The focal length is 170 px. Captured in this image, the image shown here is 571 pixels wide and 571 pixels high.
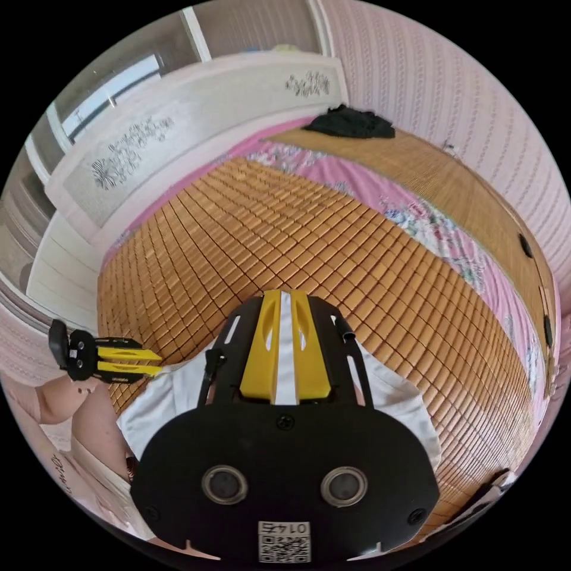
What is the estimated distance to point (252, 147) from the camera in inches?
25.75

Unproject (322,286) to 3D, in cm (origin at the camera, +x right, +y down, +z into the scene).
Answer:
(6.1, -0.7, 28.4)

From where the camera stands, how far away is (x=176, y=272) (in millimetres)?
350

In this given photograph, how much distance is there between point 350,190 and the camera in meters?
0.39

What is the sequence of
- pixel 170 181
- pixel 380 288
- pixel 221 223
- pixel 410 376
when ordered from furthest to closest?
pixel 170 181, pixel 221 223, pixel 380 288, pixel 410 376

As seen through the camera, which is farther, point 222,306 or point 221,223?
point 221,223

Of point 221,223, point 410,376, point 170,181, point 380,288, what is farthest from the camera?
point 170,181

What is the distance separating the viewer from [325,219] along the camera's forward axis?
1.149 feet

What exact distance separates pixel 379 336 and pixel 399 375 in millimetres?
71

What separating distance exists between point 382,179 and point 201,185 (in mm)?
659

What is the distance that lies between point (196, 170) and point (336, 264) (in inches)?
33.74

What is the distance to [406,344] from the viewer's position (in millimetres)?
220

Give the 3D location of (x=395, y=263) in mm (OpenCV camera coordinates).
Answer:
(211, -53, 282)

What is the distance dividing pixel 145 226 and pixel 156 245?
0.21 metres

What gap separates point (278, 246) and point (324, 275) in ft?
0.37

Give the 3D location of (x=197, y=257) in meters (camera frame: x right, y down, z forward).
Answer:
(-0.210, -0.079, 0.357)

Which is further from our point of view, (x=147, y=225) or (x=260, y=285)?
(x=147, y=225)

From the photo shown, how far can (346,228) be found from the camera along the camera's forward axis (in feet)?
1.09

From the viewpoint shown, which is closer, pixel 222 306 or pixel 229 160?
pixel 222 306

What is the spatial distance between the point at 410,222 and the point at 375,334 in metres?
0.30

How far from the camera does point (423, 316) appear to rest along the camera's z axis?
23.2 cm

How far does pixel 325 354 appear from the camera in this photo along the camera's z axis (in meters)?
0.07

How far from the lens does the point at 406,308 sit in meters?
0.24
